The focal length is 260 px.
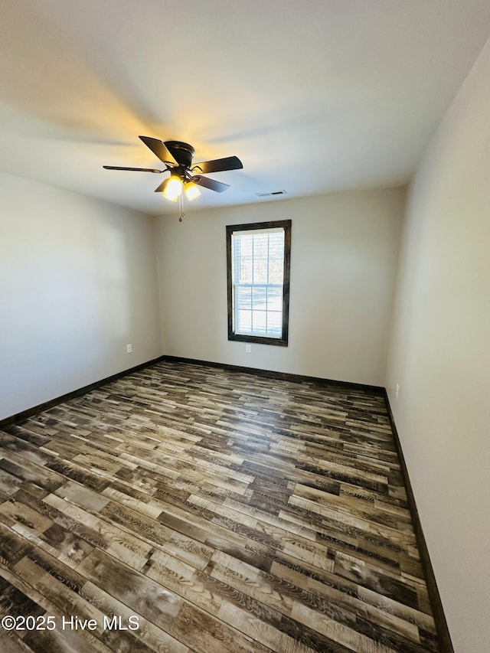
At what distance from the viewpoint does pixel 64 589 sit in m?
1.26

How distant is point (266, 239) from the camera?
3.62 meters

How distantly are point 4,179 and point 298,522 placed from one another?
151 inches

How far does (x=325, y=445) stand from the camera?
232cm

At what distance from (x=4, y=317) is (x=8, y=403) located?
883 mm

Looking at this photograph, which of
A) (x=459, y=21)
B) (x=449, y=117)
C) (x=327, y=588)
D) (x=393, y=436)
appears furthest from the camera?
(x=393, y=436)

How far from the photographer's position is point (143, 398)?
325 centimetres

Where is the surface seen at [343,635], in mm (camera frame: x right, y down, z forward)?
(415, 1304, 1086)

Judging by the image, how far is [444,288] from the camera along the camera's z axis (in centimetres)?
139

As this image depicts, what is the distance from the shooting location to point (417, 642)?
106cm

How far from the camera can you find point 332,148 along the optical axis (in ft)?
6.58

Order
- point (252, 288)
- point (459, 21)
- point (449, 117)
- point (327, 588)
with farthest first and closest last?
point (252, 288), point (449, 117), point (327, 588), point (459, 21)

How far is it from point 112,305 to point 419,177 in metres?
3.82

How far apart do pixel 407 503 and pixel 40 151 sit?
3.76 meters

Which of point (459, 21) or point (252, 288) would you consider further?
point (252, 288)

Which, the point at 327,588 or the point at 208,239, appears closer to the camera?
the point at 327,588

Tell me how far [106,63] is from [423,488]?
2746mm

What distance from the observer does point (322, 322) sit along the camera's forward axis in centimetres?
346

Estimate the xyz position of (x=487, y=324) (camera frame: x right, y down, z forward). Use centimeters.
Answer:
(87, -1, 92)

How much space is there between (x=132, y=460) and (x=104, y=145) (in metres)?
2.49

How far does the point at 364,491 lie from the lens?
1.82m

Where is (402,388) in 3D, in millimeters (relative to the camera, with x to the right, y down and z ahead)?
(1370, 540, 2242)
